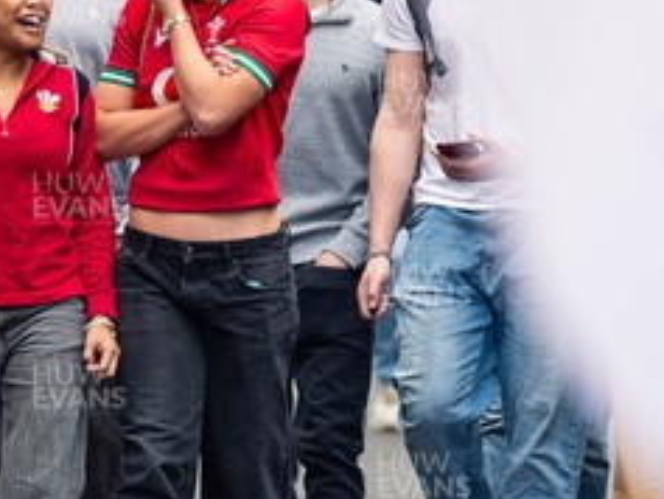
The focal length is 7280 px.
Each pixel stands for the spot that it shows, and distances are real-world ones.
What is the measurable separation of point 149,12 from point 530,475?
169 cm

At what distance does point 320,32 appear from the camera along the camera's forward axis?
17844mm

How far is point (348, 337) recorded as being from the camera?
57.0ft

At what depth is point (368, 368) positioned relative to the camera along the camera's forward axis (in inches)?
687

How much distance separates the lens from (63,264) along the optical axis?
1550cm

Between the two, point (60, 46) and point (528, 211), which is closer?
point (528, 211)

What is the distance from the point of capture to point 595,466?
18.5 m

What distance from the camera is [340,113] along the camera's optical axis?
17.8 metres

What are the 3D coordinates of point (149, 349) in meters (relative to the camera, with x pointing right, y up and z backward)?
(-0.39, -0.21, -15.72)

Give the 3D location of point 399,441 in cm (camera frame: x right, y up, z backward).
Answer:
(24, -68, -2595)

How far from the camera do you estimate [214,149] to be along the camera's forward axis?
15.6 meters

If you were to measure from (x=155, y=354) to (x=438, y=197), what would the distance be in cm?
146

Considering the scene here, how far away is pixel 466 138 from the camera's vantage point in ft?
54.7

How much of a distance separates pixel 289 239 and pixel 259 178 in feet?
2.62

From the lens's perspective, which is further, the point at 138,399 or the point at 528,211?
the point at 138,399

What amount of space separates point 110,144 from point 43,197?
186 millimetres

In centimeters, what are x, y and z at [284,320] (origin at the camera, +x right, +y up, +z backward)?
(-10, -16, -1596)

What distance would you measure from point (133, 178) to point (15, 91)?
357 millimetres

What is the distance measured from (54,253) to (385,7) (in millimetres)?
1900

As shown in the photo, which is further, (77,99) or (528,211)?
(77,99)

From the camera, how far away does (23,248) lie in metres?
15.4
